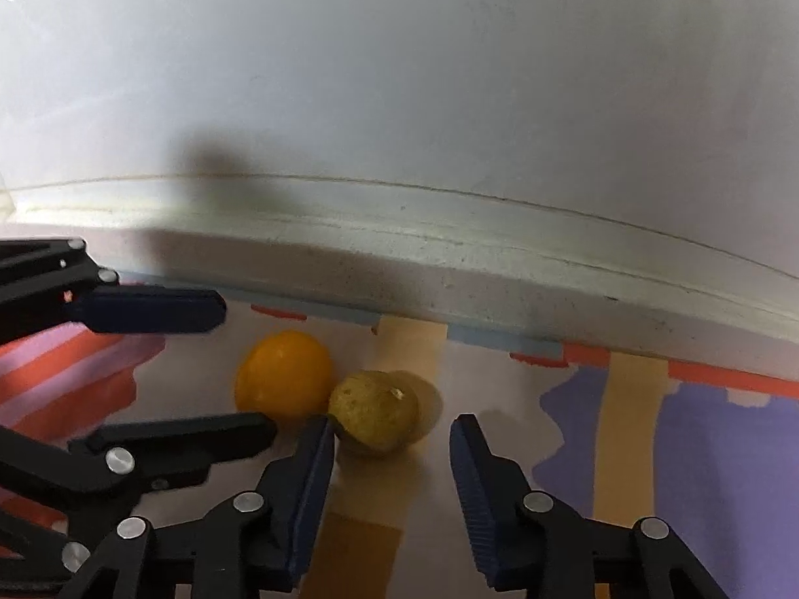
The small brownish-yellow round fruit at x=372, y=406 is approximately 0.027 m in width.
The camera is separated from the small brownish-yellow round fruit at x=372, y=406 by 0.112 m.
